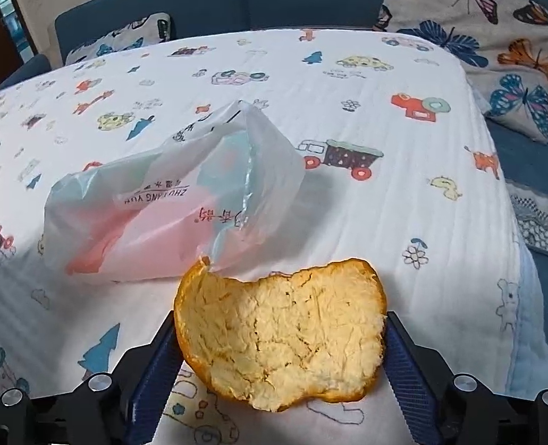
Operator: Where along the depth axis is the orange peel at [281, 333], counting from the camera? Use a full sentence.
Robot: Looking through the camera, the orange peel at [281, 333] is about 114 mm away.
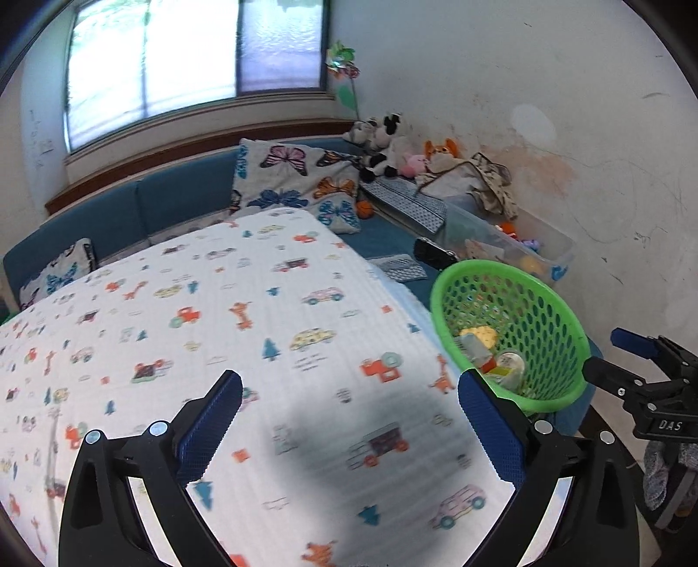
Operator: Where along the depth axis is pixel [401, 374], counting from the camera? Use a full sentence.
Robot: Looking through the camera, pixel [401, 374] is about 255 mm away.
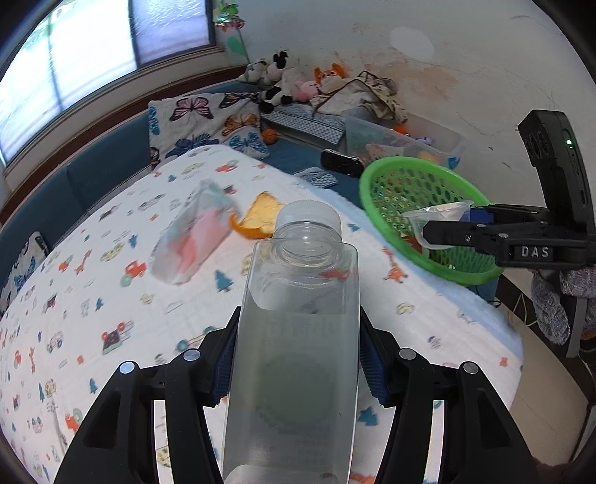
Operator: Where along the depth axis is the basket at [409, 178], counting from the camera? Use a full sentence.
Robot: Looking through the camera, the basket at [409, 178] is about 387 mm away.
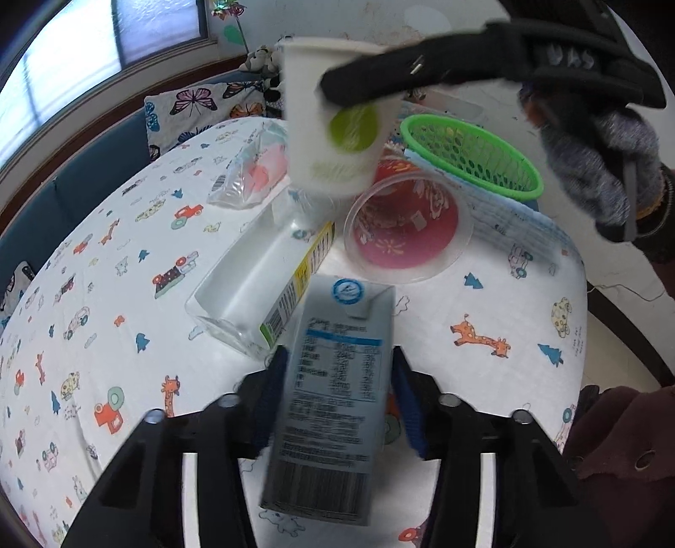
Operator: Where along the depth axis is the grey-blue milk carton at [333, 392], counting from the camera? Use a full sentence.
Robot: Looking through the camera, the grey-blue milk carton at [333, 392] is about 96 mm away.
